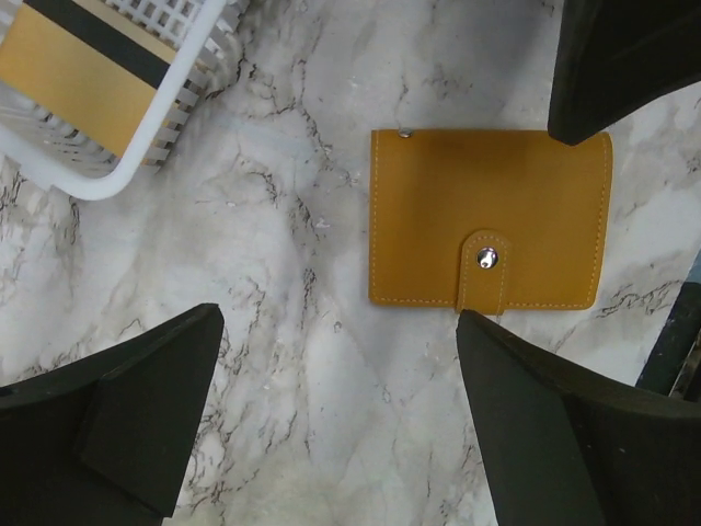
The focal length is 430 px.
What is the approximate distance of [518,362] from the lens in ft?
0.313

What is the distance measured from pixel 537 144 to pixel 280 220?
0.123 meters

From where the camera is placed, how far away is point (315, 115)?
0.668 ft

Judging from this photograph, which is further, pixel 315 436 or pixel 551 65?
pixel 315 436

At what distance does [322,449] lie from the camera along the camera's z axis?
22.7cm

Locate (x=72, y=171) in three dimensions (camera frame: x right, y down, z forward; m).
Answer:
(-0.116, -0.040, 0.175)

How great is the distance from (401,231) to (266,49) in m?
0.107

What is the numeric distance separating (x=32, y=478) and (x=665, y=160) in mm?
248

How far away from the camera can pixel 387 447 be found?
0.736 ft

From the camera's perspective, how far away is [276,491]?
23.2 cm

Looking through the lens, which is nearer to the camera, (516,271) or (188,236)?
(516,271)

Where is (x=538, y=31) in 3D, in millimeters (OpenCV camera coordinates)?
(84, -107, 193)

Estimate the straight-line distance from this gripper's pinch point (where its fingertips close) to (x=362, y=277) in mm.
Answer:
66

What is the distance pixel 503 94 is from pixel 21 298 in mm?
266

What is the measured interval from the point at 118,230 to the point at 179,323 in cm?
12.1

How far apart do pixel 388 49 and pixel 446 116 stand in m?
0.041

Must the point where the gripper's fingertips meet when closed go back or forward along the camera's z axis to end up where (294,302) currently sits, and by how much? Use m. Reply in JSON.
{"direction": "forward", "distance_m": 0.068}

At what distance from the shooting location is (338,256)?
0.212 metres

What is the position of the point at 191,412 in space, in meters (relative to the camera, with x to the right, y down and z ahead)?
(-0.047, 0.042, 0.123)

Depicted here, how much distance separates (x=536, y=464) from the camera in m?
0.084

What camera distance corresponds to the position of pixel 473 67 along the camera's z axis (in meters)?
0.196

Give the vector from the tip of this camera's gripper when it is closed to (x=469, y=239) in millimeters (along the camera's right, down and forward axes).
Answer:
(58, -31, 41)

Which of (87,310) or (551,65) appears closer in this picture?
(551,65)

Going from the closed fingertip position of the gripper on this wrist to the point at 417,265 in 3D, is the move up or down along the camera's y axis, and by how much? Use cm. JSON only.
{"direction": "up", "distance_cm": 2.0}

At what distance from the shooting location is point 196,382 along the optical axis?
0.419 feet
